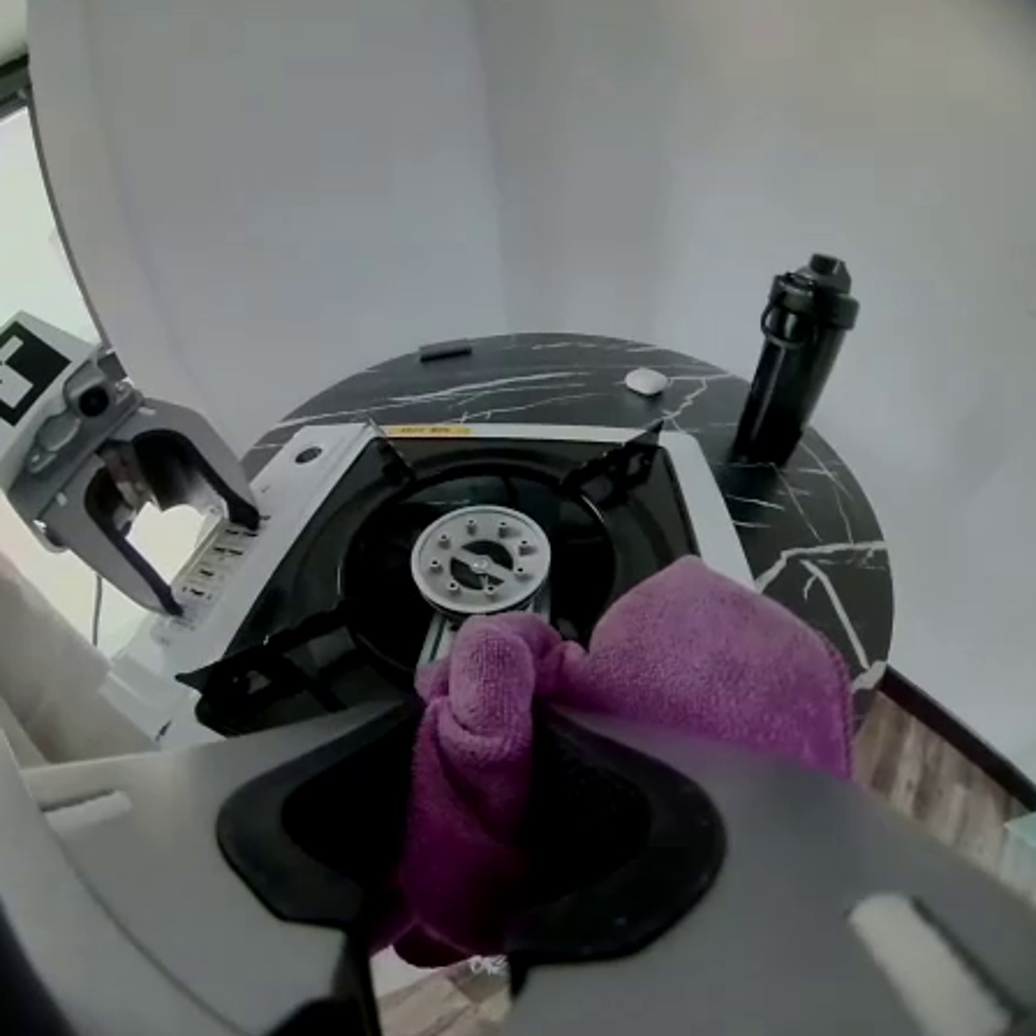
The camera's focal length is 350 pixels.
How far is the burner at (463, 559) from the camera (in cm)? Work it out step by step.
True size ≈ 6.7 cm
Edge pixels: (412, 559), (549, 559)
Size in the image = 549 − 412 = 137 px
Distance from the camera = focal length × true size ÷ size in the image = 350 × 6.7 ÷ 137 = 17.1 cm
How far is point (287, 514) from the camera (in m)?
0.209
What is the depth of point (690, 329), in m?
0.702
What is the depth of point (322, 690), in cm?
13.0
